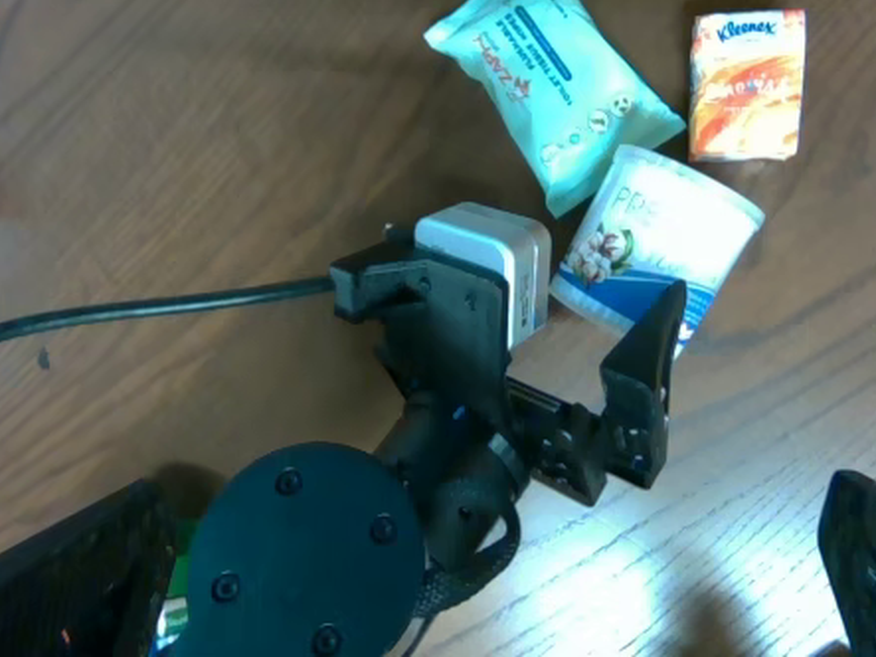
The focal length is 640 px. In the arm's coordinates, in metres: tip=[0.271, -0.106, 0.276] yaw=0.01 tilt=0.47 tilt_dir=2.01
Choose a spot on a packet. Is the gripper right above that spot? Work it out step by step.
Packet: at (578, 105)
Spot straight below the gripper: (589, 355)
Error right in the picture ≈ -0.006 m
Error up in the picture ≈ 0.138 m
Picture right, in the arm's axes = (cos(yaw), sin(yaw)) = (cos(0.01), sin(0.01)) = (1.000, 0.010)
Picture up, in the arm's axes = (-sin(yaw), cos(yaw)) = (-0.010, 1.000)
Move = error right × picture right + error up × picture up = -0.006 × (1.000, 0.010) + 0.138 × (-0.010, 1.000) = (-0.007, 0.138) m
New position = tip + move = (0.271, -0.106) + (-0.007, 0.138) = (0.264, 0.032) m
Distance to move = √((-0.007)² + 0.138²) = 0.138 m
Lined up (within 0.02 m)? 0.138 ≥ 0.02, so no
